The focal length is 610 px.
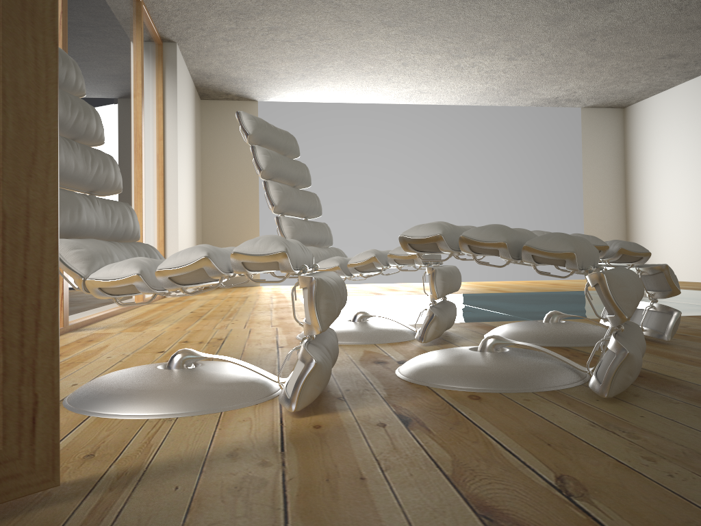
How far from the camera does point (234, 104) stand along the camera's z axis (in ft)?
26.2

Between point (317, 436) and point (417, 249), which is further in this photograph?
point (417, 249)

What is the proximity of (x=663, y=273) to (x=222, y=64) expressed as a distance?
535 centimetres

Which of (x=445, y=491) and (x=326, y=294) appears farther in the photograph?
(x=326, y=294)

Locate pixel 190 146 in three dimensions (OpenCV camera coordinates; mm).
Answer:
(-1798, -1108, 6826)

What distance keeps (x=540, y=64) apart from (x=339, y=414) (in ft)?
20.4

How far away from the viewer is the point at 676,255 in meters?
7.66

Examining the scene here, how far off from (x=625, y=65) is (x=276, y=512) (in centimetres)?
714

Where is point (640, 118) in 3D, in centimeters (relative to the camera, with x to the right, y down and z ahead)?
(399, -173, 836)

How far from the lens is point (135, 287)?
4.39 ft

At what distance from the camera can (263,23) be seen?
17.8 feet

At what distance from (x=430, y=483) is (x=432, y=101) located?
7.71 meters

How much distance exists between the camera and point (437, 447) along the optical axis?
1076mm

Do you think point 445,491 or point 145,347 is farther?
point 145,347

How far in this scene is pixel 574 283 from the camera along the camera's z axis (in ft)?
24.6

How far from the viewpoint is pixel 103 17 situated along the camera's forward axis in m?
3.76

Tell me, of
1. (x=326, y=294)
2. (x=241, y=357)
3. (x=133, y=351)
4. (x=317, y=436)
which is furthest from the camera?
(x=133, y=351)

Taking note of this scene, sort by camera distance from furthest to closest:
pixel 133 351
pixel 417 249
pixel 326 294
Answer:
pixel 133 351 > pixel 417 249 > pixel 326 294

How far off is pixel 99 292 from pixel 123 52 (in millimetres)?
3470

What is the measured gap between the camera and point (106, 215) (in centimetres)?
160

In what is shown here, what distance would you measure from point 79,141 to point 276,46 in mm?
4545

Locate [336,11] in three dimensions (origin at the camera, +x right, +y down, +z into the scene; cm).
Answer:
(-12, -199, 517)

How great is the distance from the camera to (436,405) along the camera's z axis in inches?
54.3
